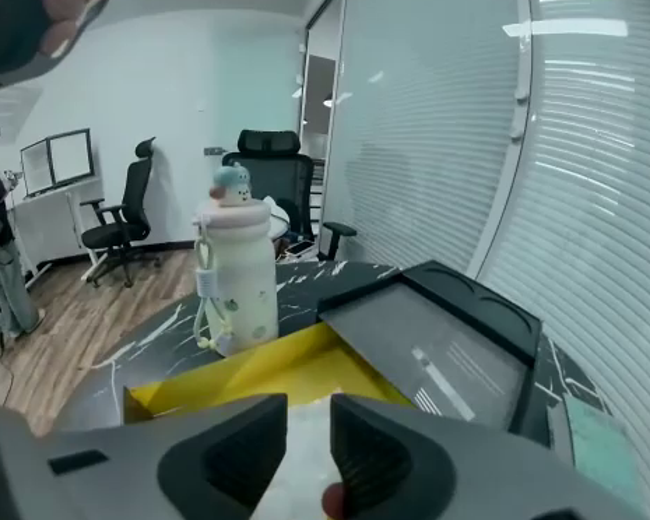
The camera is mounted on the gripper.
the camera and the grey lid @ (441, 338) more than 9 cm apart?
Yes.
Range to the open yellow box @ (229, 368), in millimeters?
160 mm.
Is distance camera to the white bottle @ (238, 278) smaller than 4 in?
No.
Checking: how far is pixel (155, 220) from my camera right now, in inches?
71.4 in.
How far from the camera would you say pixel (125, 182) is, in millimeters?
1580 mm.
